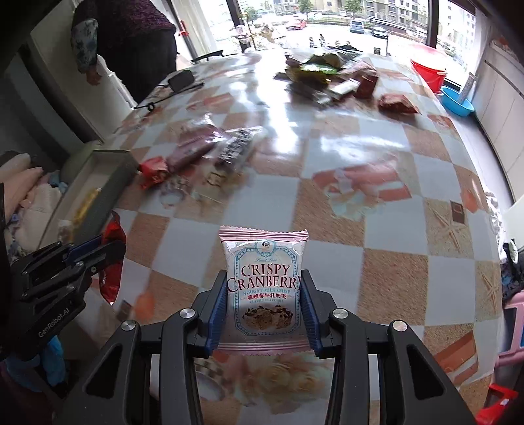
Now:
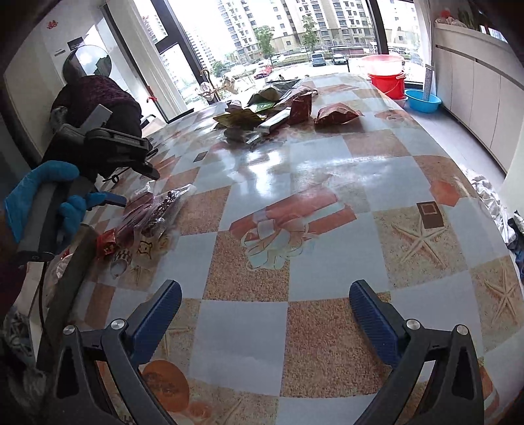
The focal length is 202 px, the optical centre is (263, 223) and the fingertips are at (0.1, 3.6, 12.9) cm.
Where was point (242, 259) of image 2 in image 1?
[325, 206]
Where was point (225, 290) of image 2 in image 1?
[311, 230]
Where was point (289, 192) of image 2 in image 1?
[363, 160]
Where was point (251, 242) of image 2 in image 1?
[333, 194]
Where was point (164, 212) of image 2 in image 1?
[240, 149]
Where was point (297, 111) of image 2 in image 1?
[365, 88]
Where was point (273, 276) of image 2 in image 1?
[353, 226]
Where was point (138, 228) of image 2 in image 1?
[209, 159]
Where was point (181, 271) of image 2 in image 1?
[261, 207]
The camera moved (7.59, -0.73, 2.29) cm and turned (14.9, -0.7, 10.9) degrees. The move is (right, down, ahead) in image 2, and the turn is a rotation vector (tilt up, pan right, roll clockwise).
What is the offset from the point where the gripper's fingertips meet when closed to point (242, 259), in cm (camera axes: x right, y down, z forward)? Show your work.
Same point in image 1: (325, 206)
Lens distortion: small
Corrected for the turn = (325, 206) rotated by (-14.9, 0.7, -10.9) degrees = (329, 247)
Shift in x = 329 - 242 = 87 px
Pixels from centre = 329 - 263 = 66 px
Depth = (focal length · move right - pixels from centre · move ahead) / shift = (202 · 7.59 - 66 · 2.29) / 87 = (1533.18 - 151.14) / 87 = 1382.04 / 87 = 15.9 cm
Right of the camera ≈ -1.8 cm
Down from the camera ≈ 2.9 cm
Offset = (right, down, depth) - fingertips = (-1.8, 2.9, 15.9) - (0.1, 3.6, 12.9) = (-1.9, -0.7, 3.0) cm
Between the fingers? no
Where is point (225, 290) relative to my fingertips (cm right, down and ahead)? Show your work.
Same point in image 1: (311, 230)
Lens distortion: small
Corrected for the turn = (311, 230) rotated by (-14.9, 0.7, -10.9) degrees = (321, 274)
Shift in x = 321 - 225 = 96 px
Pixels from centre = 321 - 263 = 58 px
Depth = (focal length · move right - pixels from centre · move ahead) / shift = (202 · 7.59 - 58 · 2.29) / 96 = (1533.18 - 132.82) / 96 = 1400.36 / 96 = 14.6 cm
Right of the camera ≈ -2.9 cm
Down from the camera ≈ 5.1 cm
Offset = (right, down, depth) - fingertips = (-2.9, 5.1, 14.6) - (0.1, 3.6, 12.9) = (-3.0, 1.5, 1.7) cm
Between the fingers? no
